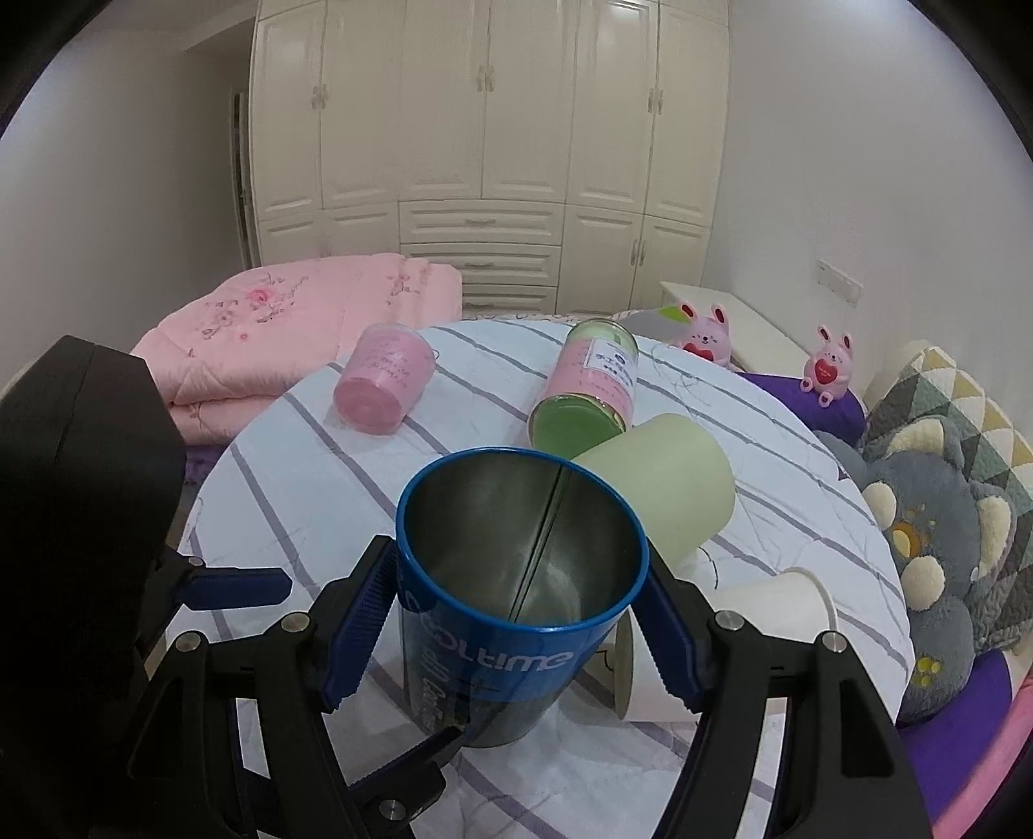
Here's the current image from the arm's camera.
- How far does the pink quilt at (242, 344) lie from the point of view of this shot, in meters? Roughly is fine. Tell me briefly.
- The pink quilt at (242, 344) is at a depth of 0.72m.
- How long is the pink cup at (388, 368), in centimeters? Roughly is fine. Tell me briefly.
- In the real world, the longest dimension of the pink cup at (388, 368) is about 8cm.
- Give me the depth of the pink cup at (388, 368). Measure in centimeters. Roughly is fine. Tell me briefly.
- The z-distance from the camera to the pink cup at (388, 368) is 27cm.
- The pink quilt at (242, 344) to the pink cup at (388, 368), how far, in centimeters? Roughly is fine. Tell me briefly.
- The distance separating the pink quilt at (242, 344) and the pink cup at (388, 368) is roughly 70cm.
